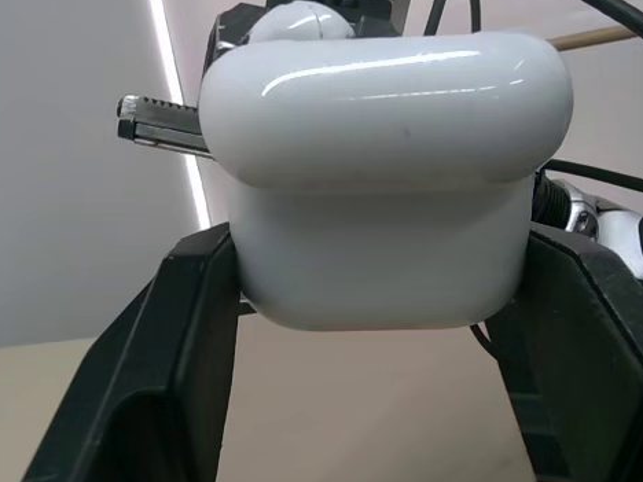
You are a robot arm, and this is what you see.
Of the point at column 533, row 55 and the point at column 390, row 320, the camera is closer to the point at column 533, row 55.
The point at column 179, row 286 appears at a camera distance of 2.9 inches.
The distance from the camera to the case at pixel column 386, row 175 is 2.8 inches.
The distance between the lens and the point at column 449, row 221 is 3.3 inches.
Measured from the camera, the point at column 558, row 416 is 3.1 inches away.
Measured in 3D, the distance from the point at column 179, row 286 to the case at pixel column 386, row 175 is 1.3 inches.
